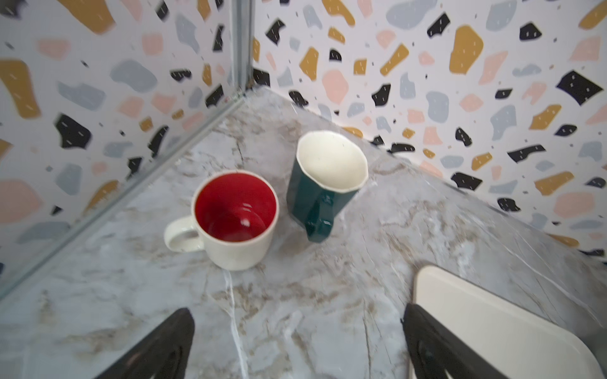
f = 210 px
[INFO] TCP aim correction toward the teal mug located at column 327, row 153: Right by 3.5 centimetres; up by 1.3 centimetres
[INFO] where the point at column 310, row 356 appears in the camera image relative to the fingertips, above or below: Below
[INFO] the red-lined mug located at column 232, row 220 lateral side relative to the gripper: Left
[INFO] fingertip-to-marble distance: 17.1 centimetres
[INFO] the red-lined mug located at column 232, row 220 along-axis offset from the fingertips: 17.3 centimetres
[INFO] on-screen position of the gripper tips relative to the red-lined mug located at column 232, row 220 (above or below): Below
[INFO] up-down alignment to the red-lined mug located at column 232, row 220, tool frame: Down by 6.2 centimetres
